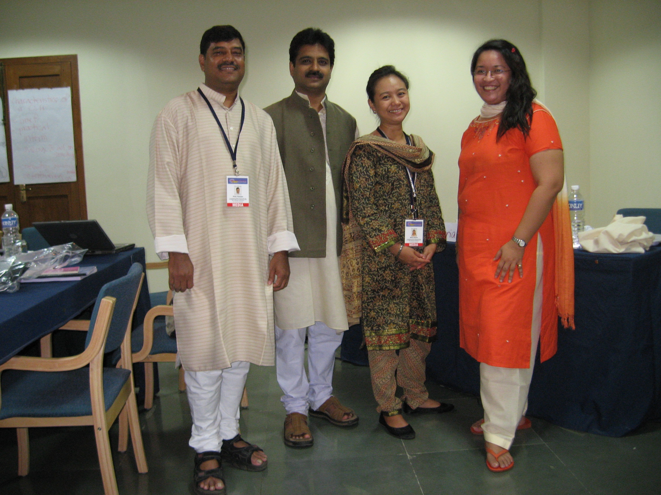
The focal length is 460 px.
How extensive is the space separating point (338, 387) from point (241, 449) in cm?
89

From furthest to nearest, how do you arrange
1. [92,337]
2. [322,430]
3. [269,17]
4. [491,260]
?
[269,17] → [322,430] → [491,260] → [92,337]

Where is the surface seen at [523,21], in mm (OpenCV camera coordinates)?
(1925, -2253, 4578)

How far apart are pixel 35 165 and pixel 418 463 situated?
14.6 ft

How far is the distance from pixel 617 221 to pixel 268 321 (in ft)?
5.26

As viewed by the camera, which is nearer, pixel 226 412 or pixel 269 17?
pixel 226 412

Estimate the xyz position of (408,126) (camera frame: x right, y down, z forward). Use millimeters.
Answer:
(794, -1233, 4684)

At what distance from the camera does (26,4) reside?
4340 millimetres

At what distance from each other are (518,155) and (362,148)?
0.62 metres

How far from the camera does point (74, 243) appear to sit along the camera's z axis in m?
2.34

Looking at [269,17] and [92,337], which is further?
[269,17]

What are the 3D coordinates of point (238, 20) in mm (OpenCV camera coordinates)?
(-894, -2199, 4441)

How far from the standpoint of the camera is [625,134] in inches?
164

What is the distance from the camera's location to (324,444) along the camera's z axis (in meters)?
2.01

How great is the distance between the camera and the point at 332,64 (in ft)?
6.82

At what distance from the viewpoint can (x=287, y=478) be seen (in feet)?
5.77

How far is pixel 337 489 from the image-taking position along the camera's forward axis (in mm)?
1680

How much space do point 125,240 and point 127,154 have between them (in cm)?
85

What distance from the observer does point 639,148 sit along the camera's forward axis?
158 inches

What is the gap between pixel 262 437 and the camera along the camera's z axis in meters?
2.09

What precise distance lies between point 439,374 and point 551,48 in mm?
3673

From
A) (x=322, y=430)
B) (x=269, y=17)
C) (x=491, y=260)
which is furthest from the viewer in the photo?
(x=269, y=17)

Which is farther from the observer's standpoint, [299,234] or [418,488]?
[299,234]
